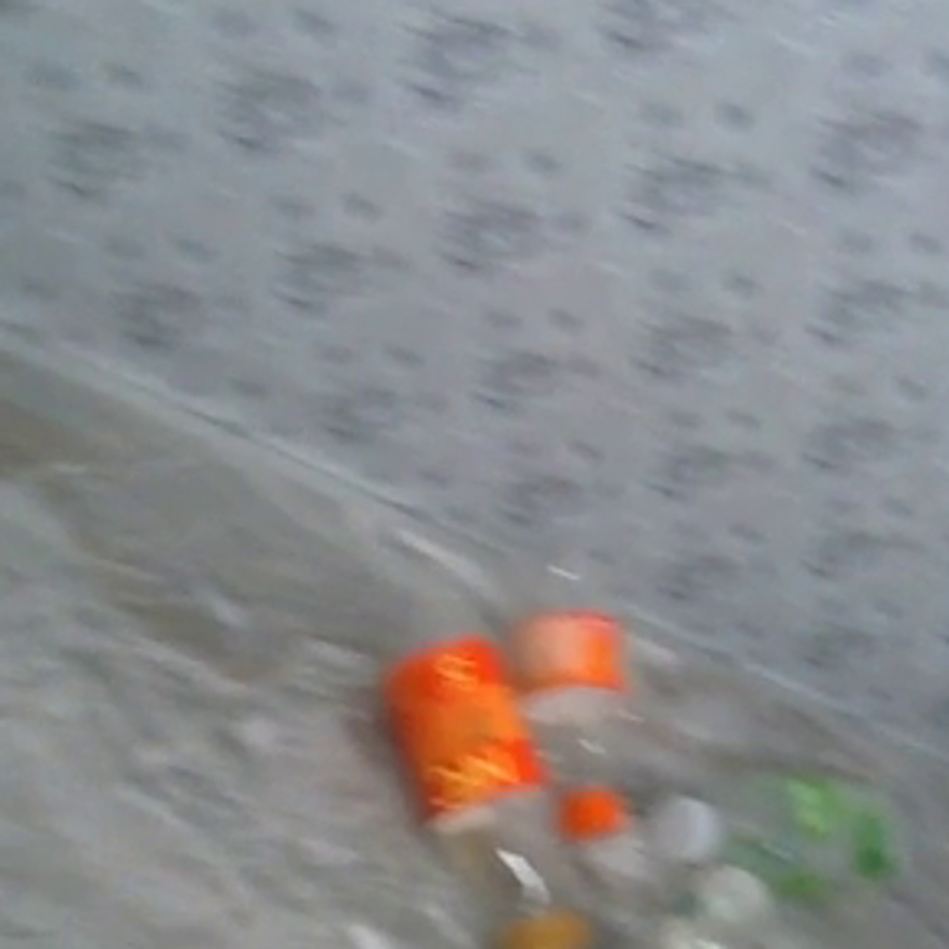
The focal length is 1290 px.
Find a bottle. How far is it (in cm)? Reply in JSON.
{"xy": [456, 724], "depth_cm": 58.7}
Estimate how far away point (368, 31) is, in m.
0.538
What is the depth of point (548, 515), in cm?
75.1
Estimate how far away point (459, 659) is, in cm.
59.8
